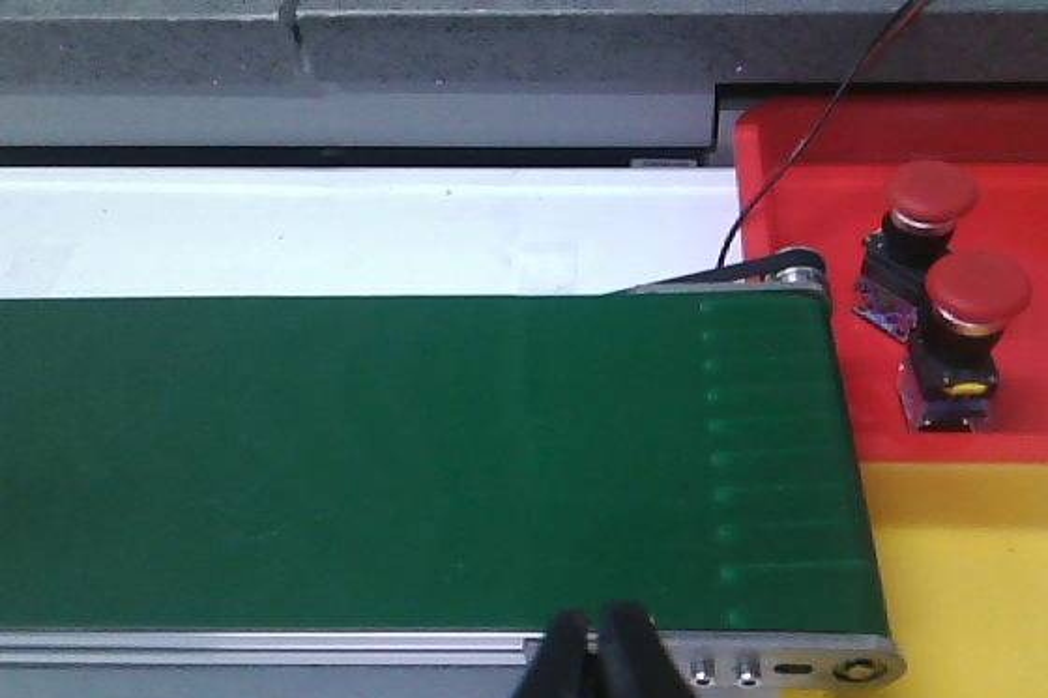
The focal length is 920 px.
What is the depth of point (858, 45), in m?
0.472
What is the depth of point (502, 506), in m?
0.310
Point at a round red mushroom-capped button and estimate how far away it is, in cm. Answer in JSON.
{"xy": [929, 191], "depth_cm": 39.5}
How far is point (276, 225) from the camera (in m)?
0.523
